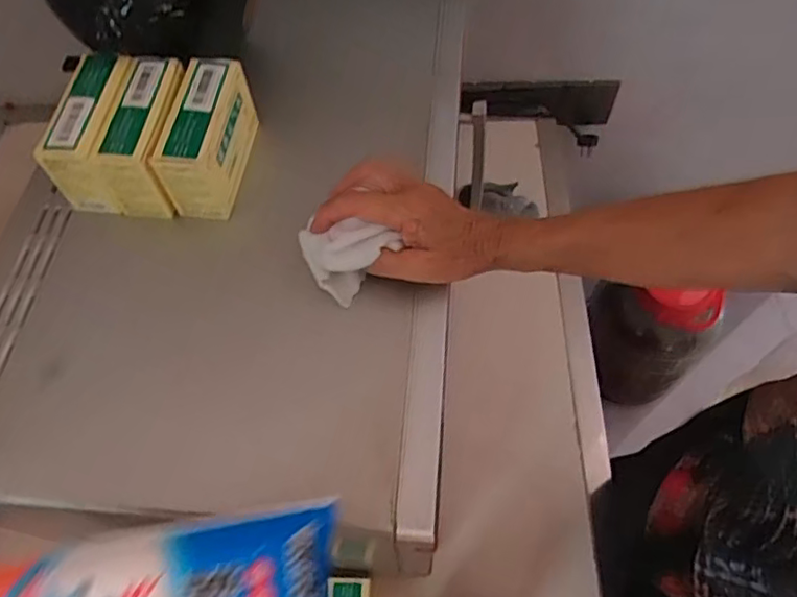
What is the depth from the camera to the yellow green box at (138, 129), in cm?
49.0
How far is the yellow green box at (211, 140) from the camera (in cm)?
48.9
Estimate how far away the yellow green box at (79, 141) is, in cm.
49.0
